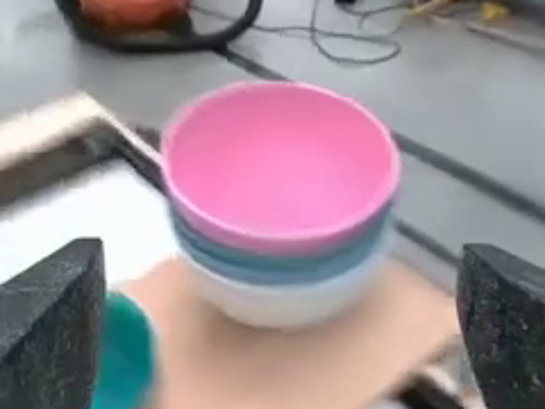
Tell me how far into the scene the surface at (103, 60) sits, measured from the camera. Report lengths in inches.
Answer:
126 in, roughly.
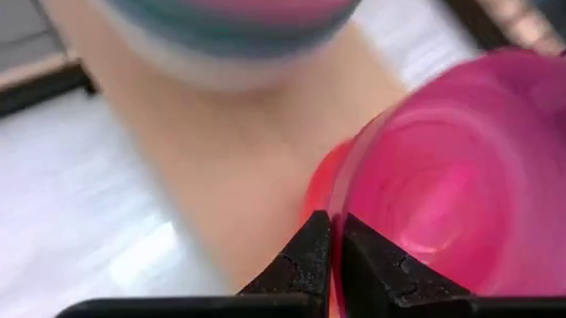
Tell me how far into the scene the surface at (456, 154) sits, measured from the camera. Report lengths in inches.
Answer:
6 in, roughly.
